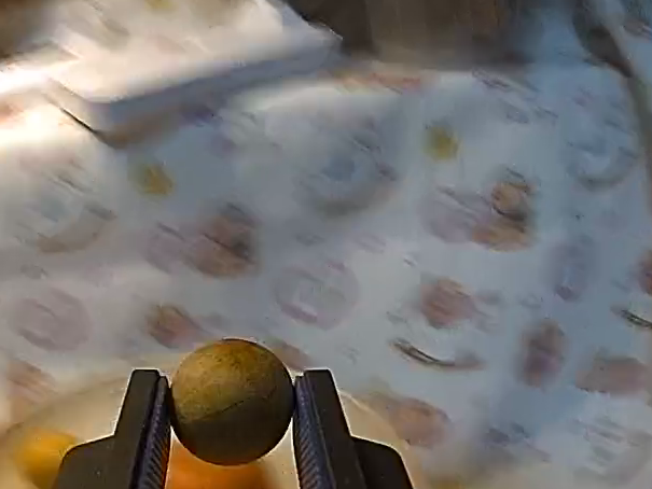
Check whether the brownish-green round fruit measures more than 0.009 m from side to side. Yes
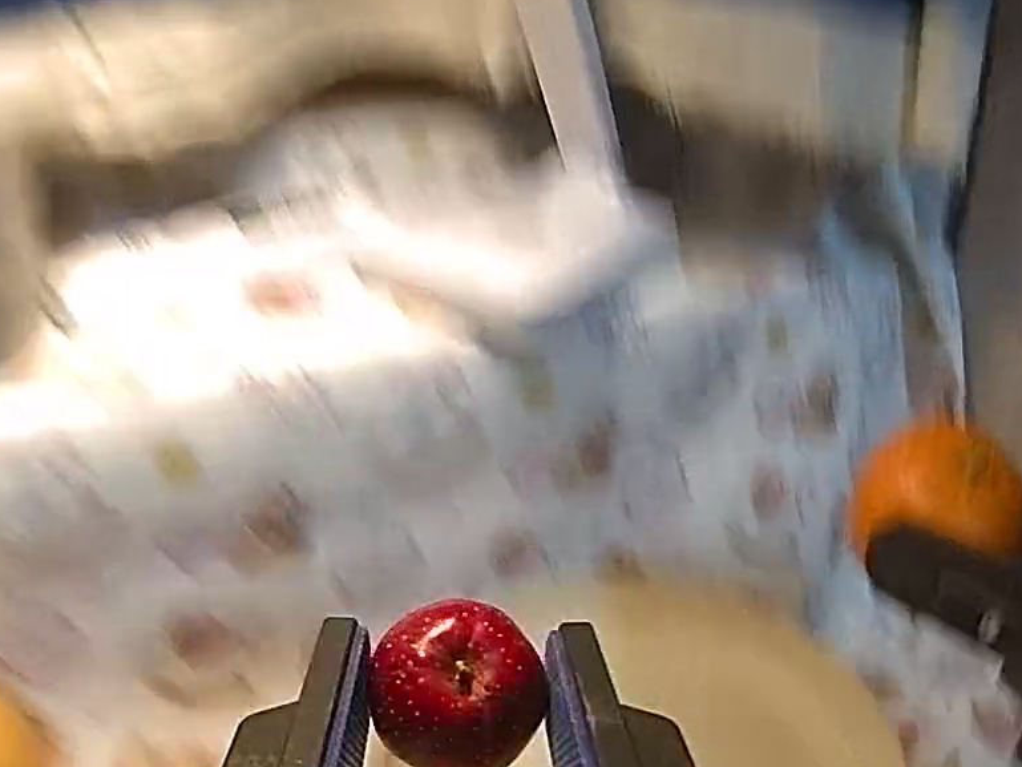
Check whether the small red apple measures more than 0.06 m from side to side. No
